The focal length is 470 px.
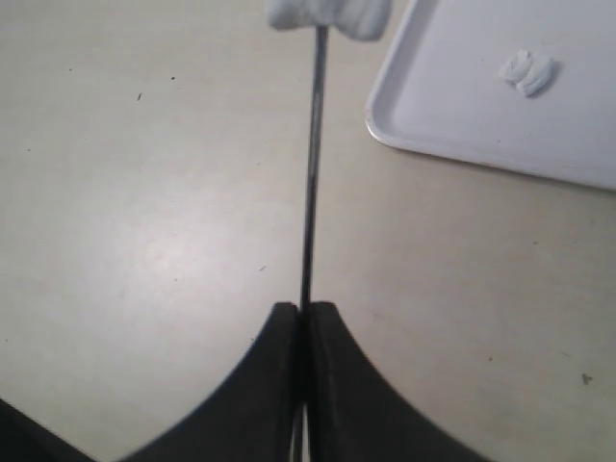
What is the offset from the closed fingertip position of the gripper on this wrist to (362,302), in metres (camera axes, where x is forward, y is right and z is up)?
(0.183, 0.036, -0.026)

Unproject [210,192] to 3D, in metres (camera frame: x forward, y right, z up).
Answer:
(0.396, -0.080, 0.016)

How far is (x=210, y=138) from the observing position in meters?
0.42

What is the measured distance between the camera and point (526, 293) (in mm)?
265

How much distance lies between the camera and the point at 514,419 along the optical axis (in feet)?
0.80

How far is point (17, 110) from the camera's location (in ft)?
1.90

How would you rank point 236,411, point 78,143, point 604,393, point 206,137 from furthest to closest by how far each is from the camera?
1. point 78,143
2. point 206,137
3. point 604,393
4. point 236,411

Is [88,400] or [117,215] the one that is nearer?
[88,400]

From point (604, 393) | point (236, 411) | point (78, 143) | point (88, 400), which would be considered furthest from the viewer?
point (78, 143)

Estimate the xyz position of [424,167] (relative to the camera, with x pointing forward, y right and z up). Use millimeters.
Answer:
(321, 80, 30)

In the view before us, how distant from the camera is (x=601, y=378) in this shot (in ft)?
0.77

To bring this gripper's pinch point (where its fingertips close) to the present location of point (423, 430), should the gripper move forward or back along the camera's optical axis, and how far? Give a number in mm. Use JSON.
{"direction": "back", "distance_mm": 53}

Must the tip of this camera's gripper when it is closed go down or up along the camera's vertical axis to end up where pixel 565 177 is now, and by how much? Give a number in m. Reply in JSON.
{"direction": "up", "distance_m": 0.051}

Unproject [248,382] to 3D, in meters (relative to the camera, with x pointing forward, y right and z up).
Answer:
(0.080, -0.010, -0.029)

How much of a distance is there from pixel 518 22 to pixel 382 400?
1.079ft

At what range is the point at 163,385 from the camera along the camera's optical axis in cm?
34.1

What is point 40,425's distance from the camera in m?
0.38

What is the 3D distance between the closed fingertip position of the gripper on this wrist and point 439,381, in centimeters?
17.6

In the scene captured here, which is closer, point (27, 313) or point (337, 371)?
point (337, 371)

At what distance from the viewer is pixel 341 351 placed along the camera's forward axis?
0.297 ft

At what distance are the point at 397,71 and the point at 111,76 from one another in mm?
329

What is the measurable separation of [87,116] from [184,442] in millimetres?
518

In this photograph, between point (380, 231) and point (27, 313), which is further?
point (27, 313)

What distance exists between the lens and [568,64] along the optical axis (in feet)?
0.99

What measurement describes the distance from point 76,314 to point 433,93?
339 mm

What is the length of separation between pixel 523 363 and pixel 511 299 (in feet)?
0.11

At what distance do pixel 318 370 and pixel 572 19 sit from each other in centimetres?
32.3
